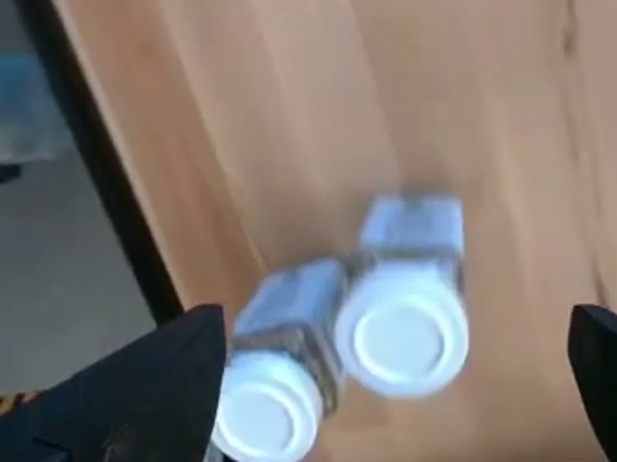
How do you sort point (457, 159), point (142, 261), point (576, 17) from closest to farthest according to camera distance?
point (576, 17) < point (457, 159) < point (142, 261)

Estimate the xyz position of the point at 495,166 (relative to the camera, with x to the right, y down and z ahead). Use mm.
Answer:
(88, -30, 271)

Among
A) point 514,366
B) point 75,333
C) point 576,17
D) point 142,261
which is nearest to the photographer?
point 576,17

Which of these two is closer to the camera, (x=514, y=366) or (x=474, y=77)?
(x=474, y=77)

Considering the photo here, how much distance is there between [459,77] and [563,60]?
45mm

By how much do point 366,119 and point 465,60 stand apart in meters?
0.052

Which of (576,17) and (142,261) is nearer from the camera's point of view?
(576,17)

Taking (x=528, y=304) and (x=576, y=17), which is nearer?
(x=576, y=17)

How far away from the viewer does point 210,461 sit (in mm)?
340

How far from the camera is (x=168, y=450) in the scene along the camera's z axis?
3.24 inches

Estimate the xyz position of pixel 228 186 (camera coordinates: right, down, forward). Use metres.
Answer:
(-0.040, -0.023, 0.306)

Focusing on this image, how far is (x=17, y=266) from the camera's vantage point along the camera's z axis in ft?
4.139

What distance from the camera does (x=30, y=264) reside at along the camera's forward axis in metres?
1.253

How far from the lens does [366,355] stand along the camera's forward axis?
0.196m

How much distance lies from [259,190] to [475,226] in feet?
0.361

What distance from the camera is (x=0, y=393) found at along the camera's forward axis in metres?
1.408

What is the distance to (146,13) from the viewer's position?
28.4 centimetres

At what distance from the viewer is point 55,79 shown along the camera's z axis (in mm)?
307

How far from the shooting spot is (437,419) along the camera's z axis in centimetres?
32.8

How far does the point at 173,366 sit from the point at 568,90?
230mm

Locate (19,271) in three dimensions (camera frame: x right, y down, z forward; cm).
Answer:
(-60.1, 8.5, 126.5)

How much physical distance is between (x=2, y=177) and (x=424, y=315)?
3.917 ft
